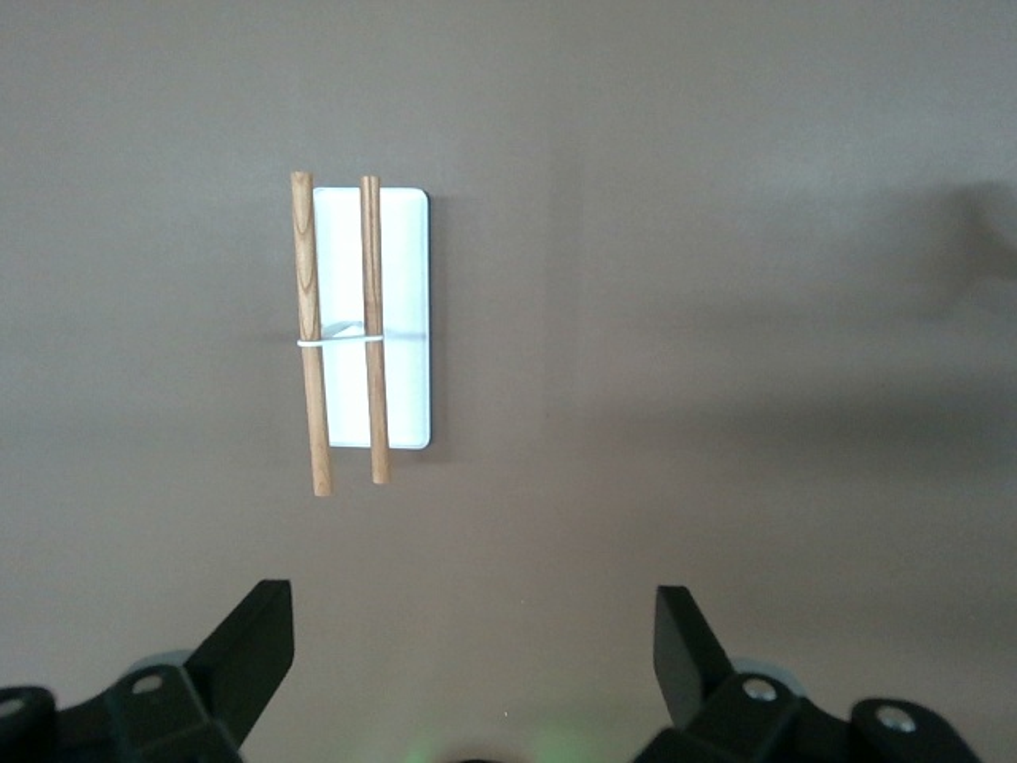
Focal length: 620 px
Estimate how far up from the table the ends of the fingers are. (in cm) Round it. 42 cm
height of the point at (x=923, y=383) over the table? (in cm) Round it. 0 cm
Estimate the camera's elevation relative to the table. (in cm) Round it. 57 cm
